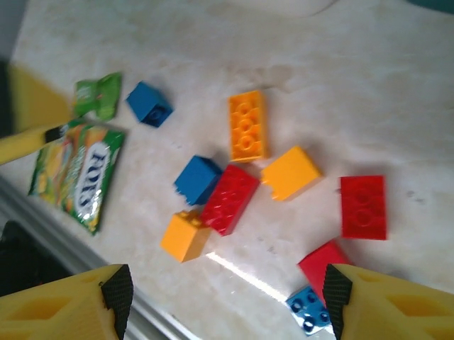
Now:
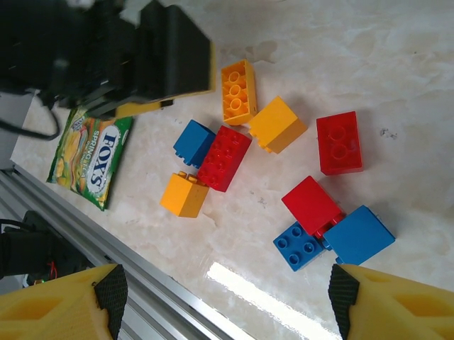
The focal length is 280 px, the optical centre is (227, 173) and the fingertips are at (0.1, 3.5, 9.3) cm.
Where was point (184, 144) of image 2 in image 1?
[186, 182]
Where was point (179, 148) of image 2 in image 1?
[181, 185]
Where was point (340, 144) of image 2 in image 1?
[365, 210]
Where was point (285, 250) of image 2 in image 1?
[299, 315]
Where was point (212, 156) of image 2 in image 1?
[218, 199]
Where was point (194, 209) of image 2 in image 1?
[197, 250]
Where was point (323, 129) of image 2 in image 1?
[346, 190]
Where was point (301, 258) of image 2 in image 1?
[315, 324]
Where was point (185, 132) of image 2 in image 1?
[188, 168]
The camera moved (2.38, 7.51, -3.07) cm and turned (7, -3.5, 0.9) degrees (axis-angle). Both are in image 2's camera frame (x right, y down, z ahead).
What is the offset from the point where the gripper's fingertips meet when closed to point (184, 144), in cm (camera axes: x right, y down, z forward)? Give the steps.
Match in image 1: (186, 182)
Lens distortion: small
Corrected for the turn = (186, 182) rotated by (-7, 3.5, -0.9) degrees = (203, 217)
Disparity in y = 217 - 144 = 73 px
Pixels from centre = 217 - 173 = 44 px
Depth = (focal length · move down - pixels from centre · move ahead) / disparity = (280 · 7.51 - 44 · (-3.07)) / 73 = (2102.8 - (-135.08)) / 73 = 2237.88 / 73 = 30.7 cm
Right of the camera = (x - centre x) · depth / focal length = (184 - 227) · 30.7 / 280 = -4.7 cm
Down from the camera = (y - centre y) · depth / focal length = (144 - 173) · 30.7 / 280 = -3.2 cm
From the fingertips = (right, down, depth) - fingertips = (-4.7, -3.2, 30.7) - (0.1, 3.5, 9.3) = (-4.8, -6.7, 21.4) cm
Between the fingers? no
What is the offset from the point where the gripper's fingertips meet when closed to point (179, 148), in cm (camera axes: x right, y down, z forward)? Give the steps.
Match in image 1: (181, 185)
Lens distortion: small
Corrected for the turn = (181, 185) rotated by (-7, 3.5, -0.9) degrees = (198, 220)
Disparity in y = 220 - 148 = 72 px
Pixels from centre = 220 - 173 = 47 px
Depth = (focal length · move down - pixels from centre · move ahead) / disparity = (280 · 7.51 - 47 · (-3.07)) / 72 = (2102.8 - (-144.29)) / 72 = 2247.09 / 72 = 31.2 cm
Right of the camera = (x - centre x) · depth / focal length = (179 - 227) · 31.2 / 280 = -5.3 cm
Down from the camera = (y - centre y) · depth / focal length = (148 - 173) · 31.2 / 280 = -2.8 cm
From the fingertips = (right, down, depth) - fingertips = (-5.3, -2.8, 31.2) - (0.1, 3.5, 9.3) = (-5.4, -6.3, 21.9) cm
Between the fingers? no
